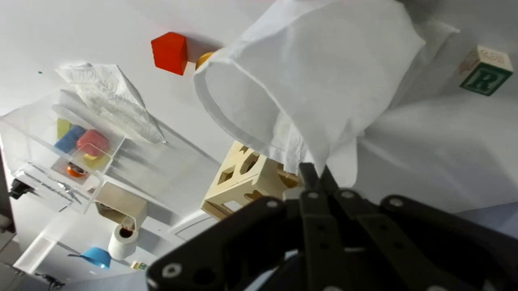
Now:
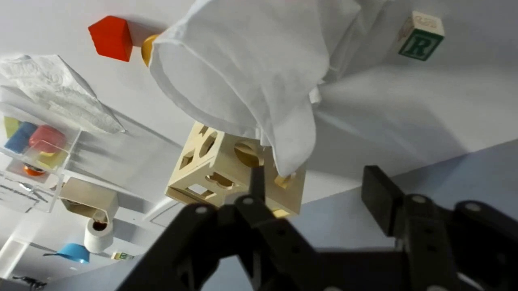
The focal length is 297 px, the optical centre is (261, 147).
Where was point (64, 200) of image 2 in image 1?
[97, 203]
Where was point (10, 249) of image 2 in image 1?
[38, 246]
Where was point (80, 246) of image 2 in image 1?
[104, 251]
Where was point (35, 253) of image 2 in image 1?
[61, 252]
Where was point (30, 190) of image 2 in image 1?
[68, 190]
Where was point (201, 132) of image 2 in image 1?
[242, 150]
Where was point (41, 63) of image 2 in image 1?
[100, 71]
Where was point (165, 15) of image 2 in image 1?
[224, 35]
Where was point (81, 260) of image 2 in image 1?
[102, 265]
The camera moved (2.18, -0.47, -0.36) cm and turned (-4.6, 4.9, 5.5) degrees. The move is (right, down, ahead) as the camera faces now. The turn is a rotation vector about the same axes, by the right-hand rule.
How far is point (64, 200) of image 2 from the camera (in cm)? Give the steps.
Same point in image 1: (97, 203)
Lens distortion: small
Without the rotation = (97, 203) rotated by (4.6, -4.9, -5.5) degrees = (70, 198)
Shift in x = 70 − 64 = 6 px, too small to triangulate
Depth ≈ 82.2 cm
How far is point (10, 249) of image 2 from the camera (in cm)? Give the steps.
Same point in image 1: (38, 246)
Lens distortion: small
Without the rotation = (38, 246) rotated by (4.6, -4.9, -5.5) degrees = (13, 249)
Shift in x = 13 − 10 = 3 px, too small to triangulate
Depth ≈ 179.9 cm
